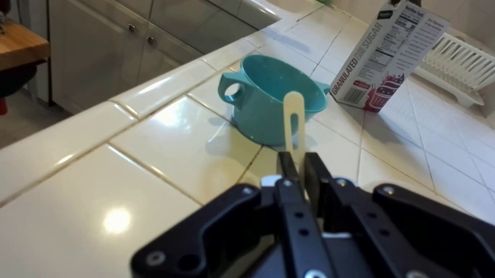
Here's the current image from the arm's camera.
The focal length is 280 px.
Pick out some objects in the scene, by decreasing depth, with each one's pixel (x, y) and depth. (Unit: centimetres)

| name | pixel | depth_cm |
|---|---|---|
| white cabinet | [97, 45] | 98.4 |
| white cabinet | [163, 53] | 91.5 |
| white dish rack | [461, 69] | 86.5 |
| wooden cutting board | [19, 45] | 43.0 |
| granulated sugar box | [401, 35] | 40.4 |
| teal bowl with handles | [256, 92] | 25.4 |

